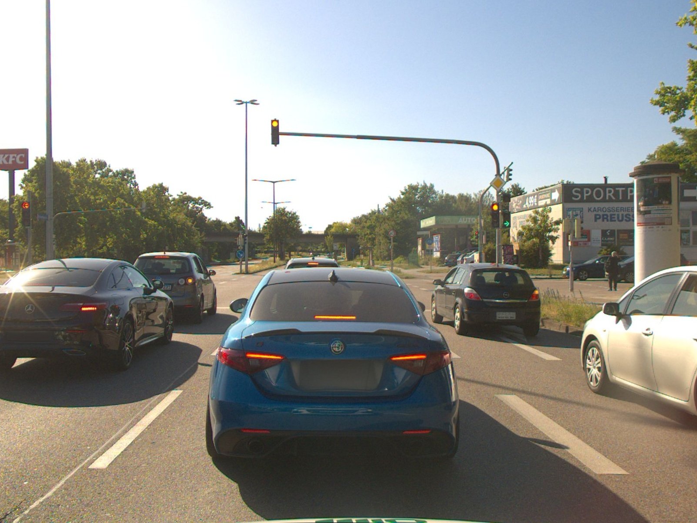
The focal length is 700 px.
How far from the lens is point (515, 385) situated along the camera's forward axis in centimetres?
879

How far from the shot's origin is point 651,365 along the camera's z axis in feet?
23.3

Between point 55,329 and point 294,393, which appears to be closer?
point 294,393

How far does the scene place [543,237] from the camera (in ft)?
175

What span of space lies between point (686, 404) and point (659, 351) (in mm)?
565

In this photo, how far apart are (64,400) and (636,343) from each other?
6061 mm

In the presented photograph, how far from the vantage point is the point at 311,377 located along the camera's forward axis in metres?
4.55

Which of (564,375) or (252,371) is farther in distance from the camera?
(564,375)

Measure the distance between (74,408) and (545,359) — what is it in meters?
7.07

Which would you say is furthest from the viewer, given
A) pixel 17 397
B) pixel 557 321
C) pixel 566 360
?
pixel 557 321

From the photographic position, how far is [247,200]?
61144 millimetres

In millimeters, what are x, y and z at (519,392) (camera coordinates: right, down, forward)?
(1984, 1456, 8252)

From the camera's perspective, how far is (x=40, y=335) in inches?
333

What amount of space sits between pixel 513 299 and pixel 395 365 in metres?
10.0

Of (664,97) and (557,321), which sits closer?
(557,321)

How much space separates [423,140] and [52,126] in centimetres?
1343

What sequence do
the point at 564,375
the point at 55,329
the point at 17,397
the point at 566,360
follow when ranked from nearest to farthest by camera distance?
the point at 17,397 < the point at 55,329 < the point at 564,375 < the point at 566,360

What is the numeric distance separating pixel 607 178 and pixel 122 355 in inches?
2078

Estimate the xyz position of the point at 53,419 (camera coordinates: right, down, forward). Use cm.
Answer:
(-276, 141, 654)

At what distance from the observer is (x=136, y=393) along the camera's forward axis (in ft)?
25.7

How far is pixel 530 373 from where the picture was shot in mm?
9812

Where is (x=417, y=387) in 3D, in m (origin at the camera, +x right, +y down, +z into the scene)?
(0.45, 0.79, 4.64)

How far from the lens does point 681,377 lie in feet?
21.5
